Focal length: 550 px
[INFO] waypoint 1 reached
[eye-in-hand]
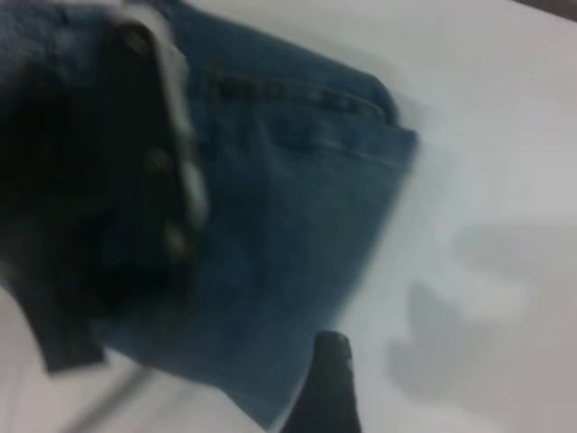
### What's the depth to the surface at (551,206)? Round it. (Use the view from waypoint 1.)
32 cm

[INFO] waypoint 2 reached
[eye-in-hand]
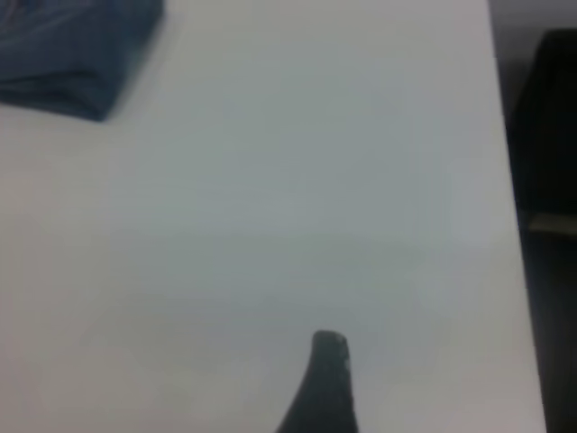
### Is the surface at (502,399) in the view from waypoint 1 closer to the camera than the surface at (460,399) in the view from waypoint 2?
Yes

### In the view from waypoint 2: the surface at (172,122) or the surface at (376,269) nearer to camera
The surface at (376,269)

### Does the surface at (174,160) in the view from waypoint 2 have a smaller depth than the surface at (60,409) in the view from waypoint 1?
No

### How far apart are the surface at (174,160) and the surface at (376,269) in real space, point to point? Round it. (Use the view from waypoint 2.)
20 cm

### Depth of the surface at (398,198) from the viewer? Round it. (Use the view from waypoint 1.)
34 cm

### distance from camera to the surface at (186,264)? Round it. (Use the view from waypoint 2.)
43 cm

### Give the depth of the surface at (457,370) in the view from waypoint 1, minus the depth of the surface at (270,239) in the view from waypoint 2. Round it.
-12 cm

